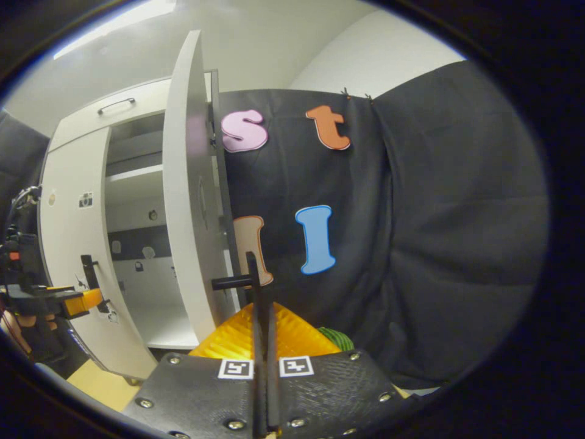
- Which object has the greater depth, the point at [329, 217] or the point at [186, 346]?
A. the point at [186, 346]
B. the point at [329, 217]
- B.
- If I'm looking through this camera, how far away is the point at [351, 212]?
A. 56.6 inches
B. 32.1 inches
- B.
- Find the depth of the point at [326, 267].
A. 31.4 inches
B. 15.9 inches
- A.
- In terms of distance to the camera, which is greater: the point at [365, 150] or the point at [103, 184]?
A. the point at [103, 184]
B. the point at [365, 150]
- B.
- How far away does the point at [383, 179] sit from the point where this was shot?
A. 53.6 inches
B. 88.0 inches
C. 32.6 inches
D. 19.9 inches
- C.
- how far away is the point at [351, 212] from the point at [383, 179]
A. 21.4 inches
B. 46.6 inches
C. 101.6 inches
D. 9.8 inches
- D.
